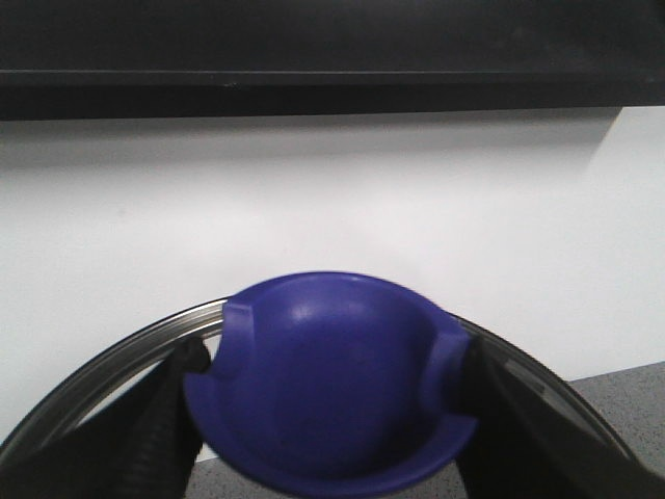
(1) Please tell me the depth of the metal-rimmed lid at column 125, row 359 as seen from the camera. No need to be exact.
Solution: Its depth is about 6 inches.
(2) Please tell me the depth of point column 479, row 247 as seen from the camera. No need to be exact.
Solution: Its depth is about 16 inches.
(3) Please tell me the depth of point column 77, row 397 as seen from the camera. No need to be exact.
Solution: Its depth is about 6 inches.
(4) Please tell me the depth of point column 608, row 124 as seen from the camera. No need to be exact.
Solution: Its depth is about 16 inches.
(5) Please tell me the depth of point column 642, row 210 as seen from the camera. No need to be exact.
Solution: Its depth is about 18 inches.
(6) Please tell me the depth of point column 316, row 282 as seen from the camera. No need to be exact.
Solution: Its depth is about 5 inches.
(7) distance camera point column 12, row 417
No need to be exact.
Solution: Somewhere near 14 inches.
